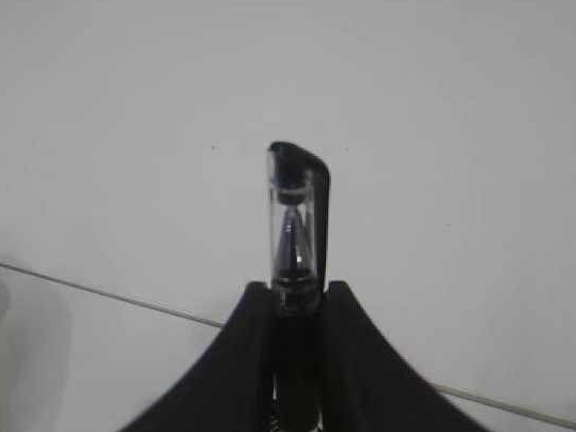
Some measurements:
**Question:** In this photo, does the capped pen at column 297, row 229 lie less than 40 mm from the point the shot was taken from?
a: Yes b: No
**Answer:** b

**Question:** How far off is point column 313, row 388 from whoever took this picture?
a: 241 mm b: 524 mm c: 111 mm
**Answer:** c

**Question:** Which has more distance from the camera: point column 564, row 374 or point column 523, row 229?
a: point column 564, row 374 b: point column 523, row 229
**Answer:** b

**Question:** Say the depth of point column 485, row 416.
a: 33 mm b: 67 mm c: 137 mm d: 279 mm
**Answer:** d

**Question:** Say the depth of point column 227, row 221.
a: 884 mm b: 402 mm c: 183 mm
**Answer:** b

